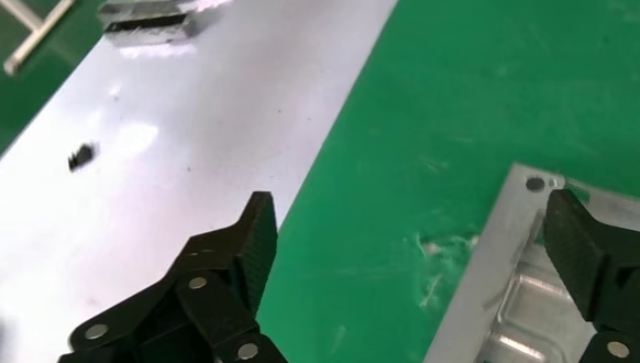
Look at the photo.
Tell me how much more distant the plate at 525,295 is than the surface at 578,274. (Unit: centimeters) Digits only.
7.1
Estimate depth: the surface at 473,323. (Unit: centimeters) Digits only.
19.5
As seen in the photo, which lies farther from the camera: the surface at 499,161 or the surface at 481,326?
surface at 499,161
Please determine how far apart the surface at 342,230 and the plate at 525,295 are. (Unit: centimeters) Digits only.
9.6
